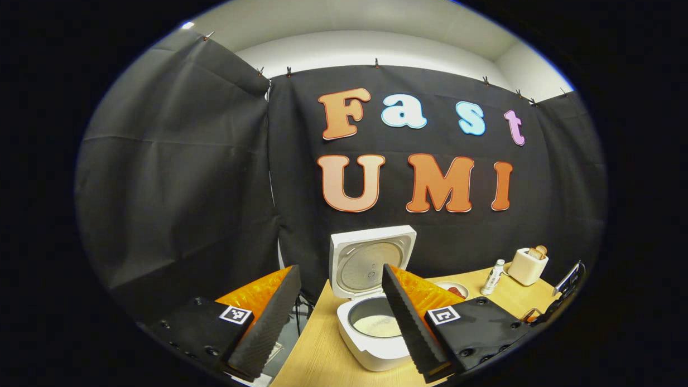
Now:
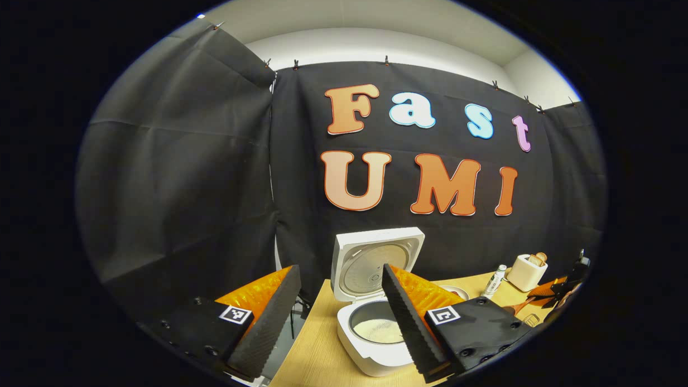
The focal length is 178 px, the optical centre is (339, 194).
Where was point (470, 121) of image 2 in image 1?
[461, 118]
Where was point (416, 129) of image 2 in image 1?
[408, 129]
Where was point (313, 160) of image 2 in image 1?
[310, 165]
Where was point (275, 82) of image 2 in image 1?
[270, 90]
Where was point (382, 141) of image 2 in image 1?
[375, 143]
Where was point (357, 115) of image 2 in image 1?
[350, 119]
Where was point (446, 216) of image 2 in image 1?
[442, 213]
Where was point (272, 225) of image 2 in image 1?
[274, 229]
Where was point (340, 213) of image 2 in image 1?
[339, 215]
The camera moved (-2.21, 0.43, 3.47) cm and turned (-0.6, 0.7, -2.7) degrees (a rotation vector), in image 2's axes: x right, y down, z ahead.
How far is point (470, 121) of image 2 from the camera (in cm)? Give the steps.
Same point in image 1: (461, 118)
Lens distortion: too large to triangulate
Depth ≈ 67.3 cm
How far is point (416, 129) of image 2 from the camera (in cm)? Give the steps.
Same point in image 1: (408, 129)
Lens distortion: too large to triangulate
Depth ≈ 74.2 cm
